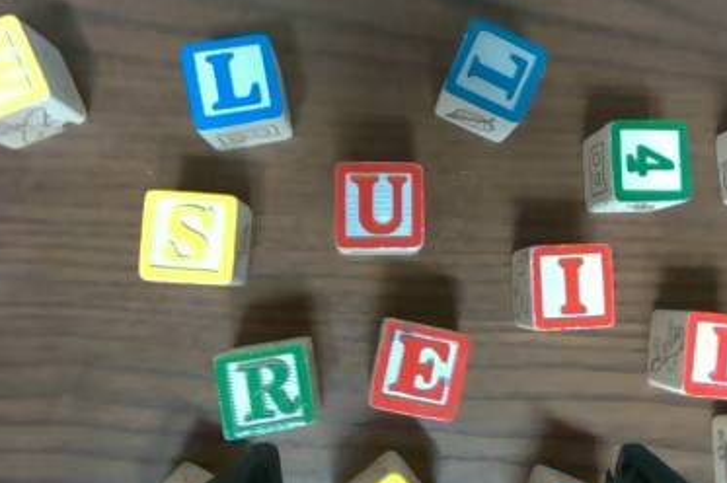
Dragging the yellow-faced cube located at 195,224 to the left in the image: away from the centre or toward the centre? away from the centre
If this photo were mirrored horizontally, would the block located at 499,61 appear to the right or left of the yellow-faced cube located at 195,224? left
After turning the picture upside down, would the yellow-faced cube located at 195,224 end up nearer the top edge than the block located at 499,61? yes
